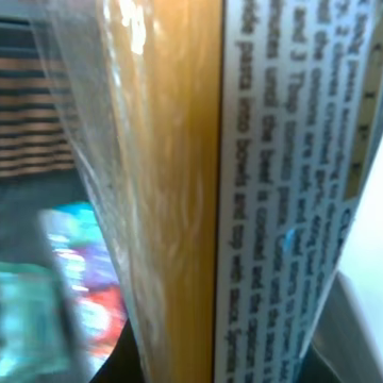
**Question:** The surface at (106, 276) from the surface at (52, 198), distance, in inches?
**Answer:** 5.4 inches

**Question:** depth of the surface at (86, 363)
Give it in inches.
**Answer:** 15.1 inches

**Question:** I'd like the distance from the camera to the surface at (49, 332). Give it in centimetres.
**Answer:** 39.7 centimetres

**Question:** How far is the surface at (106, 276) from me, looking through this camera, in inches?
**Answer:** 16.0 inches

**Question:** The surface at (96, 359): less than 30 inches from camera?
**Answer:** yes

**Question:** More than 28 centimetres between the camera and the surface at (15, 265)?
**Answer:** yes

